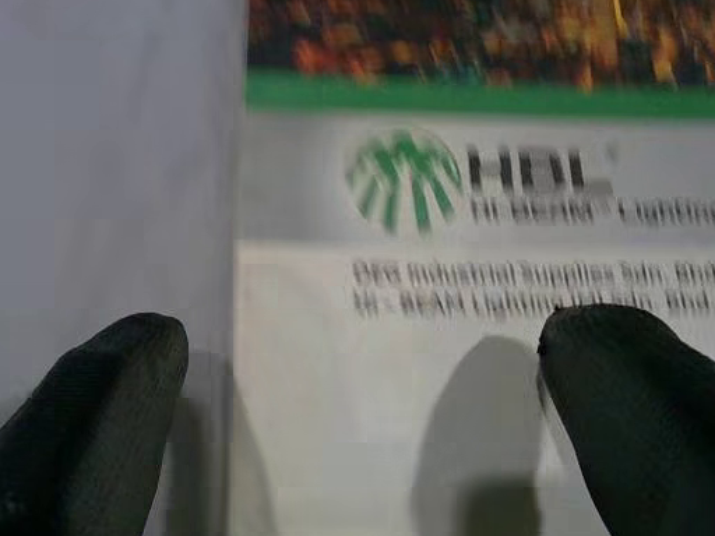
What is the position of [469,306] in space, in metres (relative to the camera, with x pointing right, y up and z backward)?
(0.023, -0.008, -0.118)

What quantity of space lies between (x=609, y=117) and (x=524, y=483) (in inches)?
3.46

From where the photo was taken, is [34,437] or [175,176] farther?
[175,176]

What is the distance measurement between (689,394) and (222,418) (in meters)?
0.079

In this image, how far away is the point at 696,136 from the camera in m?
0.139

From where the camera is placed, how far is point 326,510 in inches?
4.08

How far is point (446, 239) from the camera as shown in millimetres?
123

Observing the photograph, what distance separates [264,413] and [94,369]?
0.043 meters

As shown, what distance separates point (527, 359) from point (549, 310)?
12 millimetres

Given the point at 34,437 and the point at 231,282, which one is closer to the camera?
the point at 34,437

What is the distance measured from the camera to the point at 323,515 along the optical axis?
103mm

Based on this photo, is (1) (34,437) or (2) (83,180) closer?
(1) (34,437)

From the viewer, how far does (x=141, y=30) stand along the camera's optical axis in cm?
13.3

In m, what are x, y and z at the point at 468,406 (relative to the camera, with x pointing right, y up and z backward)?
(0.022, -0.027, -0.110)

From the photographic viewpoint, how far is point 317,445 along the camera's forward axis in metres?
0.107

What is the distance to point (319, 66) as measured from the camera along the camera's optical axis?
0.444 ft

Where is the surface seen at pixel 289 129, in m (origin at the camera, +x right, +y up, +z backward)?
(-0.015, 0.032, -0.129)

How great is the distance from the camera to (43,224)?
0.118 m

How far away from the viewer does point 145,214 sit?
120 mm

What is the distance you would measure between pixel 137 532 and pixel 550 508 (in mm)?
73

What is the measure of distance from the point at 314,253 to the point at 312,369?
0.025 meters
